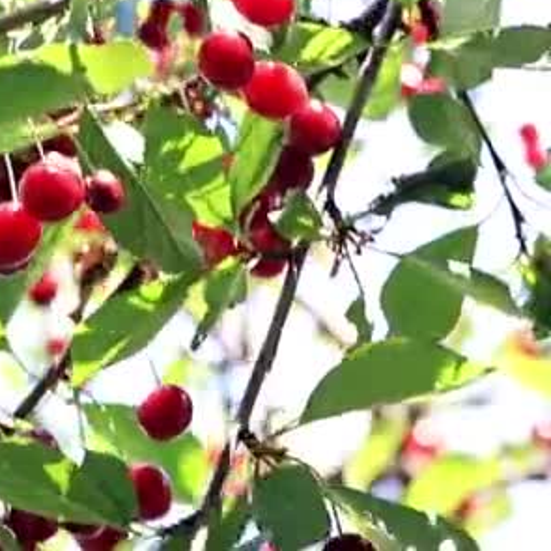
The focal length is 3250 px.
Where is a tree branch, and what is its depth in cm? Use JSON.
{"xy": [497, 170], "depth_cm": 102.9}
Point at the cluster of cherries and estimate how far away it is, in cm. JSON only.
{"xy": [262, 98], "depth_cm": 93.1}
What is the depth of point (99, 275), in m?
1.120
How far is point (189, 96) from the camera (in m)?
1.020
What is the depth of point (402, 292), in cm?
102.2
